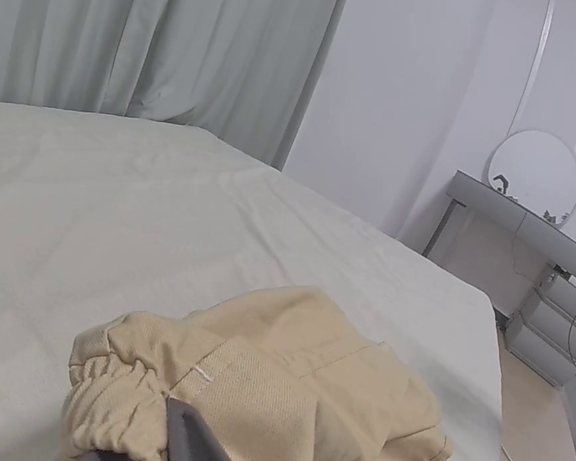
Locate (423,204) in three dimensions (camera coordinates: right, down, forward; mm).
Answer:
(960, -172, 2517)

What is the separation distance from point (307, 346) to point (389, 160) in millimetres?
2146

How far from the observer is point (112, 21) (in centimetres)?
102.4

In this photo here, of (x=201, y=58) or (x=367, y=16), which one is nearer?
(x=201, y=58)

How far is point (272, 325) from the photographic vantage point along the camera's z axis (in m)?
0.317

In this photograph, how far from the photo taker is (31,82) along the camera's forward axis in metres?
0.864

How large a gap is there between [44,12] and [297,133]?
170.6cm

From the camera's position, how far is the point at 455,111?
224.7 cm

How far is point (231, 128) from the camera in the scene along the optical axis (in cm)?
184.7

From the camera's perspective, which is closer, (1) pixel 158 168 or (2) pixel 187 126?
(1) pixel 158 168

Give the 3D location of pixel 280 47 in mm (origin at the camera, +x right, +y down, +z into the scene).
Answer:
(14, -986, 1796)

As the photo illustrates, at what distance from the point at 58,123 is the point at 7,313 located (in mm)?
810

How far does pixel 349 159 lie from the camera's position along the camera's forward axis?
2.319 m

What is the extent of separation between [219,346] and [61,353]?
0.218 m

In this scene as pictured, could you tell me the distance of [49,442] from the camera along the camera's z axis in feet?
0.564

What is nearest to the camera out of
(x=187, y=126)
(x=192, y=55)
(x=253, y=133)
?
(x=192, y=55)

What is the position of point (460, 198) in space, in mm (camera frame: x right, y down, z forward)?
(1125, -193, 2282)

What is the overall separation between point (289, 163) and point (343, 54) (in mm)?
791

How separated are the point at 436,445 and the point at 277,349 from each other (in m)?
0.194

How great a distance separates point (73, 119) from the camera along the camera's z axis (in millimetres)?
904

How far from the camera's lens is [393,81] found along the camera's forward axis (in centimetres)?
215.4

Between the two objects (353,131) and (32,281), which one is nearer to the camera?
(32,281)

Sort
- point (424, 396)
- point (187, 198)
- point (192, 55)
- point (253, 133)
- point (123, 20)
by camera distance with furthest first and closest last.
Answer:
point (253, 133) > point (192, 55) > point (123, 20) > point (187, 198) > point (424, 396)
